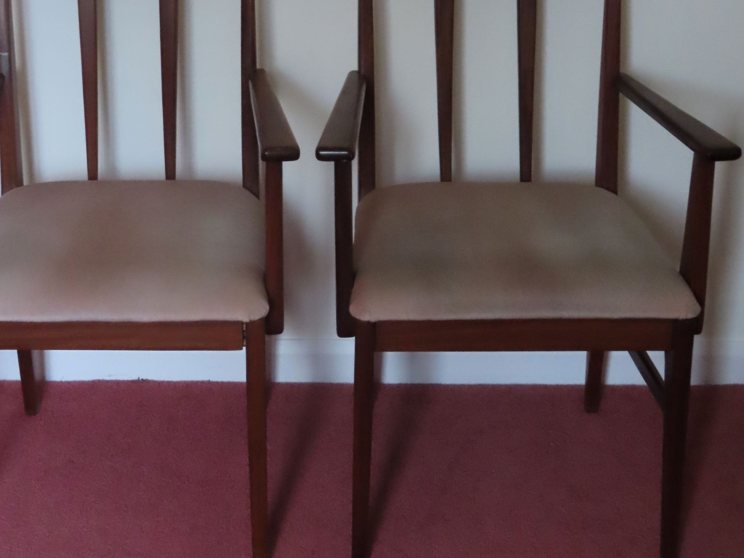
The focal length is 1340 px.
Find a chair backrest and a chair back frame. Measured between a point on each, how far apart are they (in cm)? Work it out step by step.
Chair backrest: at (168, 25), depth ≈ 223.1 cm
Chair back frame: at (444, 32), depth ≈ 222.5 cm
Difference in the image plane ≈ 46.1 cm
Depth difference = 223.1 - 222.5 = 0.6 cm
Total distance = sqrt(difference in the image plane^2 + depth difference^2) = sqrt(46.1^2 + 0.6^2) = 46.1 cm
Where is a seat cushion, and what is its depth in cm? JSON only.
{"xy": [108, 256], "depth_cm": 196.8}
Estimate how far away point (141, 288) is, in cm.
190.9
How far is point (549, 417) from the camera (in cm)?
245.9
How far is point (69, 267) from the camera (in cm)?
194.2
